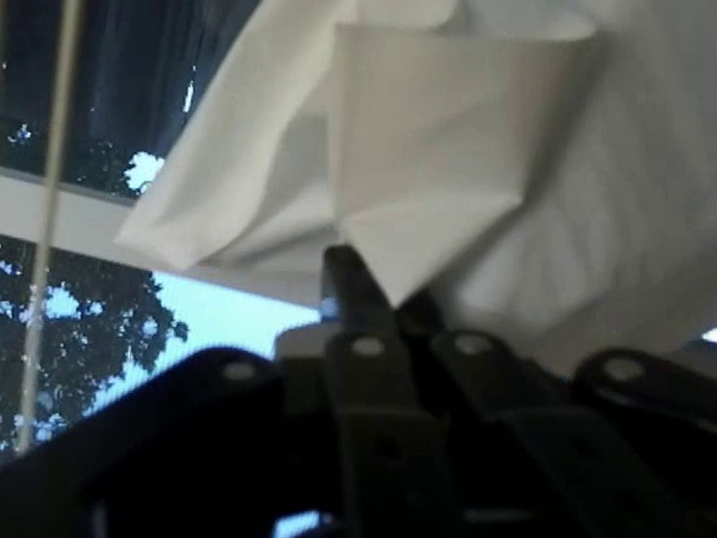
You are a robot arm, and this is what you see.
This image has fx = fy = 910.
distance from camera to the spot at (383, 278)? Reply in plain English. 0.15 m.
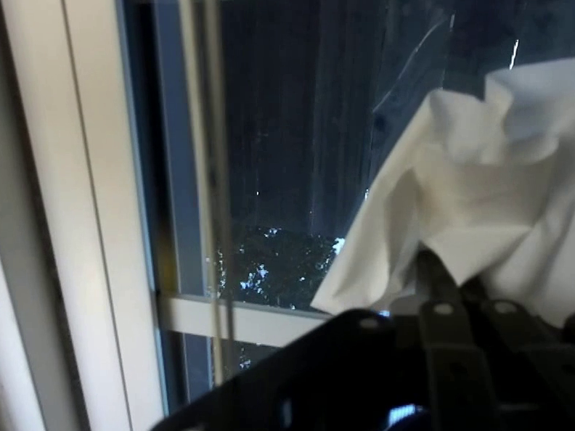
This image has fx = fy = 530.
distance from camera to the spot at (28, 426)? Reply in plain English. 0.20 m.
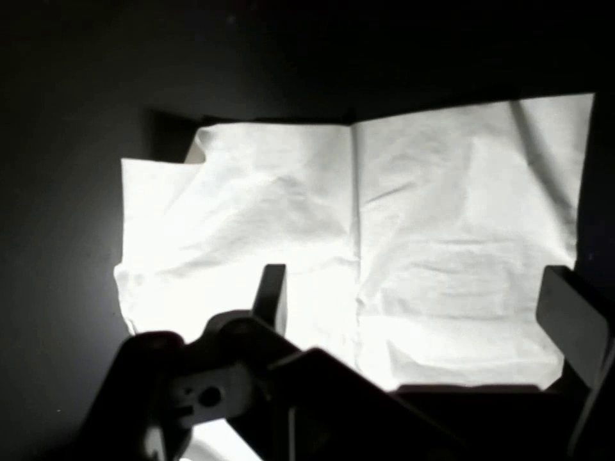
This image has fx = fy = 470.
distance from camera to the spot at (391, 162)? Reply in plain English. 0.20 m.
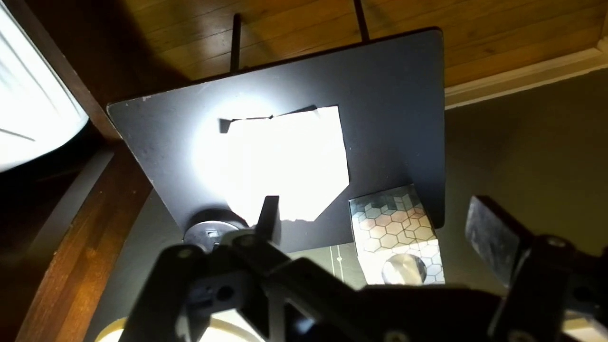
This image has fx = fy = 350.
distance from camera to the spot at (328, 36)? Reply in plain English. 1.09 m.
